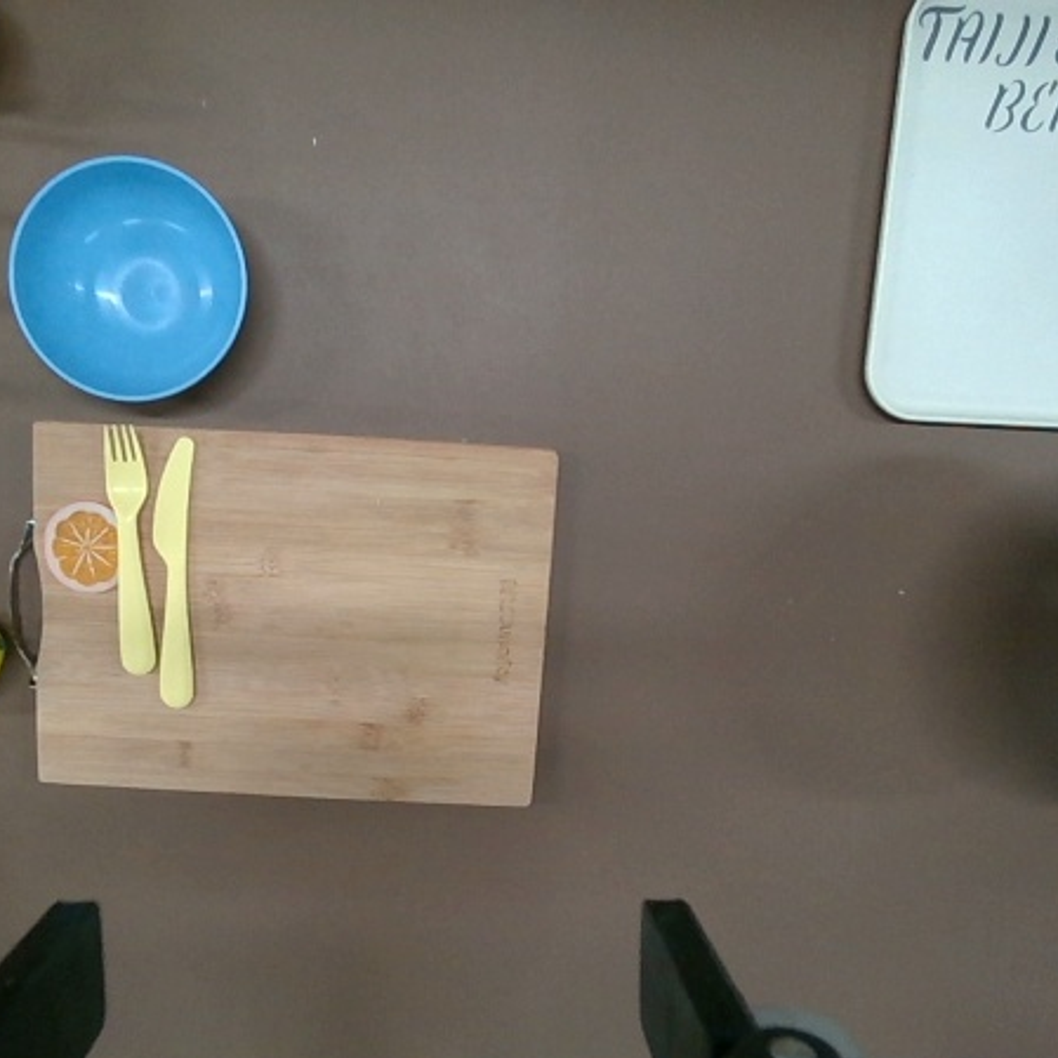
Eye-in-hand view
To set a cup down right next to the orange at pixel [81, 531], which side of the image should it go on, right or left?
left
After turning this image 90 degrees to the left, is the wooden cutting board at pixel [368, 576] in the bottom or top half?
bottom
